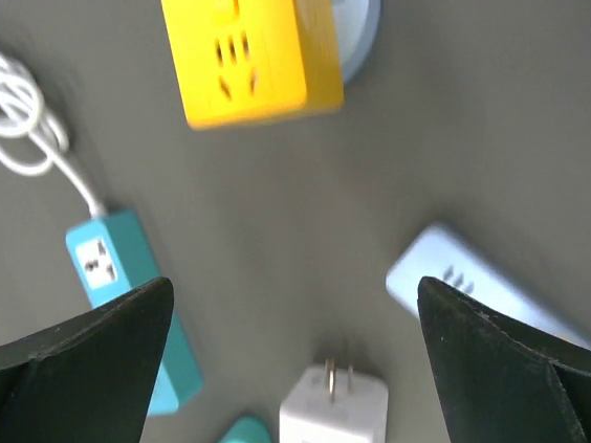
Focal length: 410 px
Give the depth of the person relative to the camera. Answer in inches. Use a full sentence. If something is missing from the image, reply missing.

missing

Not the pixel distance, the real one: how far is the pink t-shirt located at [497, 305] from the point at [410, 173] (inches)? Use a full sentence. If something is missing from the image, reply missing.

missing

